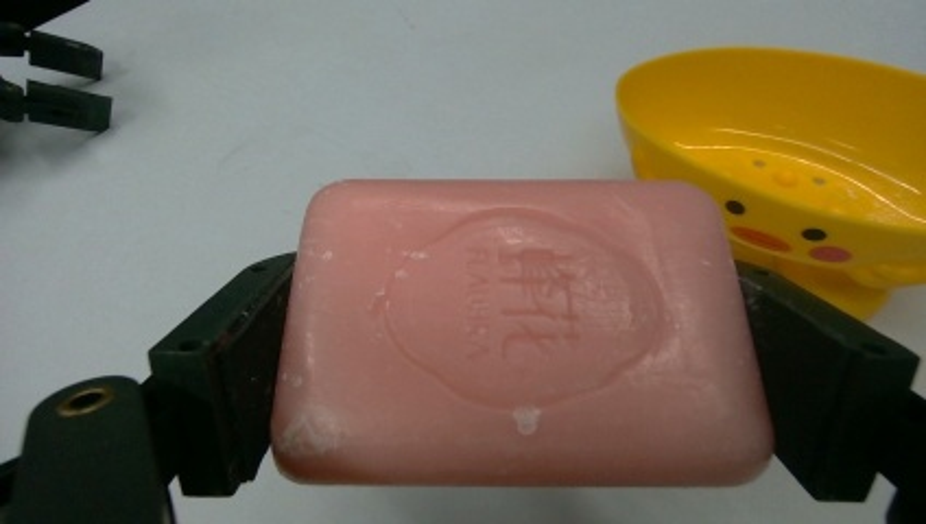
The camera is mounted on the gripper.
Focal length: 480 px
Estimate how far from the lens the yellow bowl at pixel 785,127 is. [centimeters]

17.7 centimeters

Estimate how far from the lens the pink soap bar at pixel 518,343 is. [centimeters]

7.5 centimeters

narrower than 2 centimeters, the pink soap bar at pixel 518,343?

no

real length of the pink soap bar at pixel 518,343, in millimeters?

76 millimeters

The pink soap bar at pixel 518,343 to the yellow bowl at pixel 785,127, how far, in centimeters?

16.5 centimeters

